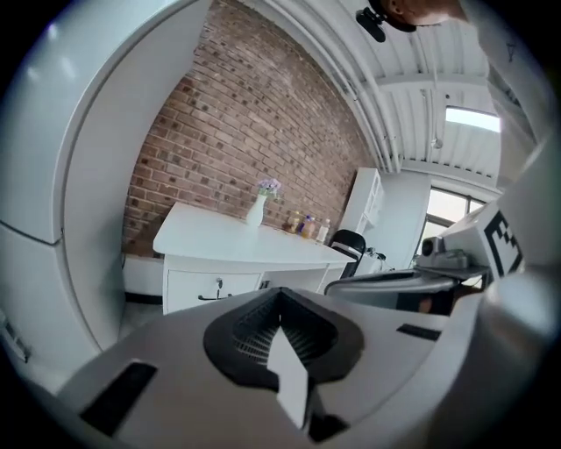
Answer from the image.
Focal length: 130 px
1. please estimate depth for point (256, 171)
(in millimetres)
906 mm.
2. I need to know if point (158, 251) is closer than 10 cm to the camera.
No.
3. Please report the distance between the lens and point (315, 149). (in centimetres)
117.1 cm.
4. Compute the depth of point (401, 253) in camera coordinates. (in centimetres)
188.9 cm.
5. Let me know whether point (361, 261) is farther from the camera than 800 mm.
Yes.
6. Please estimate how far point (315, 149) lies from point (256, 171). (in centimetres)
66.8 cm.
